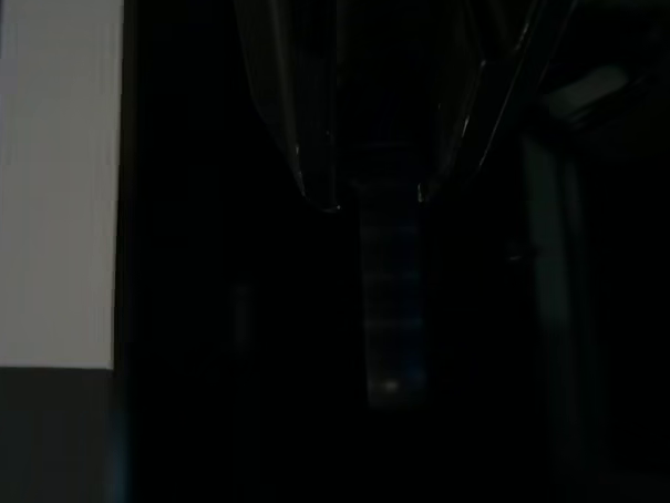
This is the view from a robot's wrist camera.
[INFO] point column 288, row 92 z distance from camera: 6.4 centimeters
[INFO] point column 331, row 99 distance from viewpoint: 6.6 centimeters
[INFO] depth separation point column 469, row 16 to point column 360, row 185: 2.8 centimeters
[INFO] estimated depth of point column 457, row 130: 7.4 centimeters
